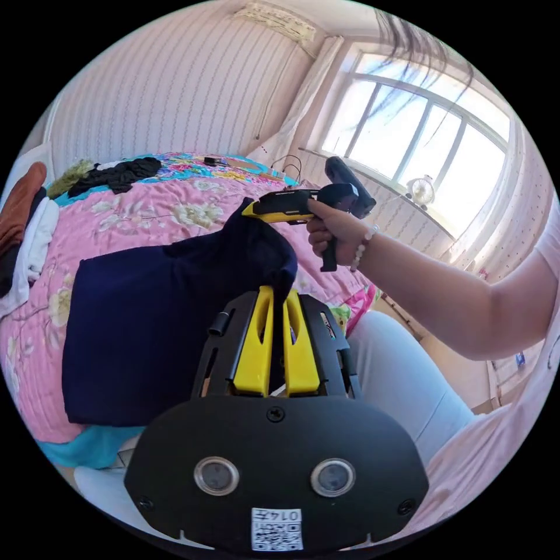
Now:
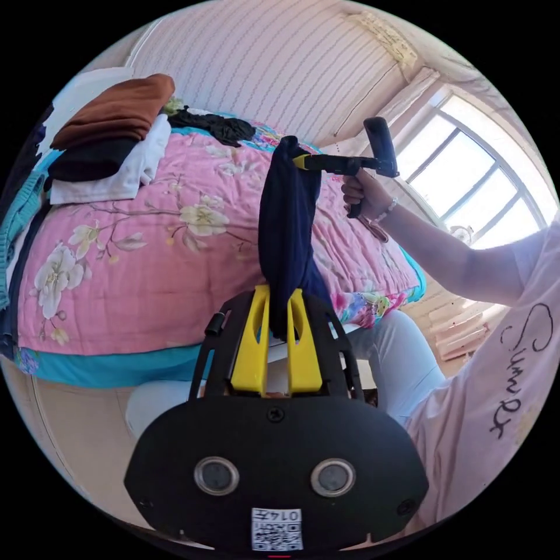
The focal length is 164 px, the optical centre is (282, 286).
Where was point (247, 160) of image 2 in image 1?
[133, 201]
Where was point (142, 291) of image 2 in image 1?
out of view
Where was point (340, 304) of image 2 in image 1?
hidden
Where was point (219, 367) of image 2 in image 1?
on the gripper
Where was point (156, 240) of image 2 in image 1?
out of view
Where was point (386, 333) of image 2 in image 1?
[357, 356]
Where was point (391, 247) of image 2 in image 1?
hidden
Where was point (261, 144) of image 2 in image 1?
[165, 175]
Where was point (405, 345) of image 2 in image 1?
[388, 369]
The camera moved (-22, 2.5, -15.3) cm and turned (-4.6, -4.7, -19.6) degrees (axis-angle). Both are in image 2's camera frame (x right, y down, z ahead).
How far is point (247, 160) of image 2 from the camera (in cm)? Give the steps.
Same point in image 1: (133, 201)
Lens distortion: too large to triangulate
Depth ≈ 54.8 cm
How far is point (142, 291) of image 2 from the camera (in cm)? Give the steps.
Same point in image 1: out of view, so can't triangulate
Depth ≈ 19.4 cm
